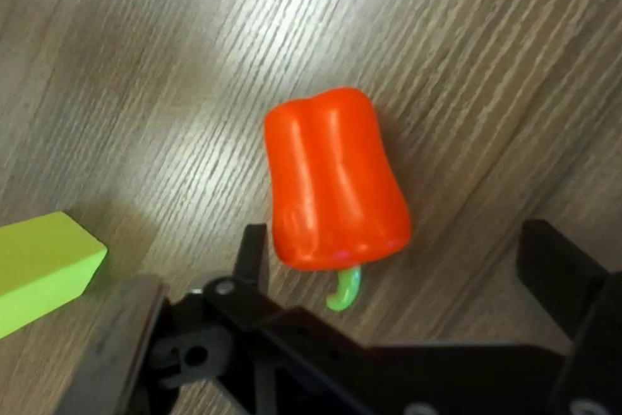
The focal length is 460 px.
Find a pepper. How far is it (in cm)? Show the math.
Location: (338, 183)
Edges: (297, 99), (359, 281)
Size in the image = sqrt((359 - 297)**2 + (281 - 99)**2) = 192 px
True size ~ 6.7 cm
Distance = focal length * true size / size in the image = 460 * 6.7 / 192 = 16.1 cm
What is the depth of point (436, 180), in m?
0.176
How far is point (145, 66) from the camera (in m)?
0.193
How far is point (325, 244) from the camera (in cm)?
14.8
